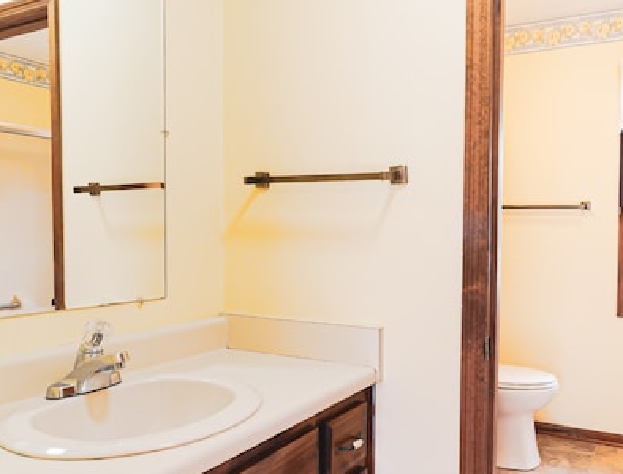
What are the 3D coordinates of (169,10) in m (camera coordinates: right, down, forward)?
(-0.39, -0.63, 1.67)

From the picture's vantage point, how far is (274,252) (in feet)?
5.74

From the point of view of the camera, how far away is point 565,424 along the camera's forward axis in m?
3.22

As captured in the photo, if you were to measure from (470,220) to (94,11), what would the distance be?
1.06 metres

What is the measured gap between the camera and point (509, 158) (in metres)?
3.35

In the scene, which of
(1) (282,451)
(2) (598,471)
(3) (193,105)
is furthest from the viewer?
(2) (598,471)

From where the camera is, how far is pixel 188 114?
1.73 meters

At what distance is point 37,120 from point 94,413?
2.20 feet

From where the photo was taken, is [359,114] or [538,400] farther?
[538,400]

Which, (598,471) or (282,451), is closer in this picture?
(282,451)

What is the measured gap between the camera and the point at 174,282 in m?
1.67

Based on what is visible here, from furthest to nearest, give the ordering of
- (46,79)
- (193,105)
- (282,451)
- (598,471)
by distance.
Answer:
1. (598,471)
2. (193,105)
3. (46,79)
4. (282,451)

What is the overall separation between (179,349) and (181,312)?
118mm

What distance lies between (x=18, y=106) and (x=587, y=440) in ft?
10.4

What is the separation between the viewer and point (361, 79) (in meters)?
1.60

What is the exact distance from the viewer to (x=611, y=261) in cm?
308

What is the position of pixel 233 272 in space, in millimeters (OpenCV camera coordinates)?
(-243, 112, 1828)

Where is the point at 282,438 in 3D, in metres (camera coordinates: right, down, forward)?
(-0.06, 0.41, 1.18)

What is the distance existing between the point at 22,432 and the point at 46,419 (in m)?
0.14

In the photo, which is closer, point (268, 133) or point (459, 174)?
point (459, 174)

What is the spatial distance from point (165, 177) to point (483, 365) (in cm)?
99

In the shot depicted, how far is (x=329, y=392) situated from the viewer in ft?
4.36

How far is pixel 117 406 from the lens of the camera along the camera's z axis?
4.29 ft
